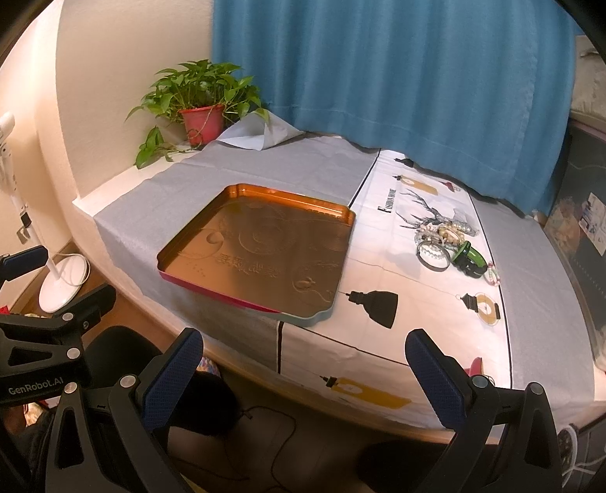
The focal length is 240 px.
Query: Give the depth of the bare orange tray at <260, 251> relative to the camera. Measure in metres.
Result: 0.34 metres from the camera.
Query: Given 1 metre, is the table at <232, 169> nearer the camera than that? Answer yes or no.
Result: yes
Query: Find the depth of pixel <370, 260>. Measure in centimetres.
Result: Looks like 35 centimetres.
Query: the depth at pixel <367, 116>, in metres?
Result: The camera is 0.65 metres from pixel <367, 116>.
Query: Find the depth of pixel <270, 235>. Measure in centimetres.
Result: It's 37 centimetres away.
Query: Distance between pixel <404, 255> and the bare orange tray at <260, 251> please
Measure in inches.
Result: About 9 inches, straight-line.
